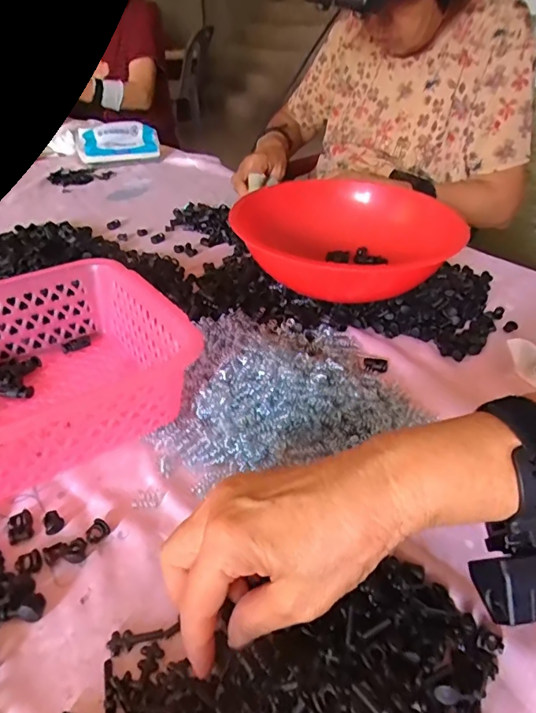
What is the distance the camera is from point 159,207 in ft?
2.621

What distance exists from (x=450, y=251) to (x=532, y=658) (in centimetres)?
38.9

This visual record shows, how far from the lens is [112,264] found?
1.520ft

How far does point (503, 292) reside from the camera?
1.919 feet

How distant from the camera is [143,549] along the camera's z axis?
1.018 ft

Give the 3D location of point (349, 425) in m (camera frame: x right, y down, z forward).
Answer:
(0.065, 0.055, 0.380)

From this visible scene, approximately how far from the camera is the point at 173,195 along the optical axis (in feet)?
2.834

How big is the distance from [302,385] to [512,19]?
2.187ft

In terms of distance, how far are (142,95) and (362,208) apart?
106.0 centimetres

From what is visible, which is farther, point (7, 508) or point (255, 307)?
point (255, 307)

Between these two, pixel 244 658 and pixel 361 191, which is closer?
pixel 244 658

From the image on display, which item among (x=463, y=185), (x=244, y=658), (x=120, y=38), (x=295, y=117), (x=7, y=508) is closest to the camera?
(x=244, y=658)

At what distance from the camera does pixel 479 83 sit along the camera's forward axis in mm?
719

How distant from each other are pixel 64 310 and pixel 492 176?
0.667 metres

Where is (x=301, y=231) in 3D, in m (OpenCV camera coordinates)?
(0.042, -0.157, 0.602)

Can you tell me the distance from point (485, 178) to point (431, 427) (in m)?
0.669

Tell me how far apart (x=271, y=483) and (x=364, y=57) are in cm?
84.2

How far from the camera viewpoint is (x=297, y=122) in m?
1.017

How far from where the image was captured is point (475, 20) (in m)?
0.711

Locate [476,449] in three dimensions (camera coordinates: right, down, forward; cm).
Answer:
(9.6, 4.3, 22.2)

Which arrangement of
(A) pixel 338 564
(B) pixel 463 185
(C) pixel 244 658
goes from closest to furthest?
(A) pixel 338 564 → (C) pixel 244 658 → (B) pixel 463 185

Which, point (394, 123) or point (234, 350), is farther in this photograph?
point (394, 123)

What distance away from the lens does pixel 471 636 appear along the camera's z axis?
0.864ft
